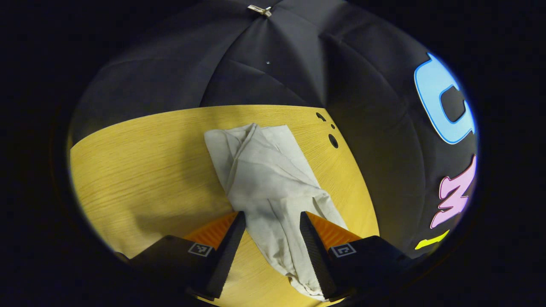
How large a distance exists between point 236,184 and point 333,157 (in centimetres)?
29.5

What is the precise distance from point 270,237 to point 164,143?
0.547ft

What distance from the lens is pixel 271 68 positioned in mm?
435

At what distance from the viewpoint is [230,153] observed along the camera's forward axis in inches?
5.87

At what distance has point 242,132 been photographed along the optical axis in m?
0.172

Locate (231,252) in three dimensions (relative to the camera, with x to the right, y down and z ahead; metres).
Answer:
(-0.030, 0.082, 0.074)

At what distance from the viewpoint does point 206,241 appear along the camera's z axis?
0.215 ft

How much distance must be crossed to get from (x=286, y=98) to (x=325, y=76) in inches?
8.56

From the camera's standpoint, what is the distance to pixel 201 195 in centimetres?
11.5

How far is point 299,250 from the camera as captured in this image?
14.0 centimetres

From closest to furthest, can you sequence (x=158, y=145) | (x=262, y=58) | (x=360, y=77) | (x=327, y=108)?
(x=158, y=145) < (x=360, y=77) < (x=262, y=58) < (x=327, y=108)

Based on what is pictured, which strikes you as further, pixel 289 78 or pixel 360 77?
pixel 289 78

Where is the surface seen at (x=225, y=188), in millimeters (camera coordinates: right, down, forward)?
(-49, 39, 132)

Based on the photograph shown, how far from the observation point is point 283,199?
0.165 meters

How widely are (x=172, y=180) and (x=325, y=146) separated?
0.341 m

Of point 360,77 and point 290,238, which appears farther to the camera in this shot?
point 360,77

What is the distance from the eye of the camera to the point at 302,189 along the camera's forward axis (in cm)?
18.3

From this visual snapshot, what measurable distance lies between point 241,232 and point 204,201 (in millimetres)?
50

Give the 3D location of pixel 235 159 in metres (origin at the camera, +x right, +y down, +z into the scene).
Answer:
(-0.040, 0.005, 0.146)

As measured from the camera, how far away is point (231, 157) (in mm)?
149

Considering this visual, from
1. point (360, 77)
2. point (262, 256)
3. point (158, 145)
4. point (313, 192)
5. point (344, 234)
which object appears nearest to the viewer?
point (344, 234)

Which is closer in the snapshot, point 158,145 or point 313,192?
point 158,145

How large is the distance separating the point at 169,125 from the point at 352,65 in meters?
0.520
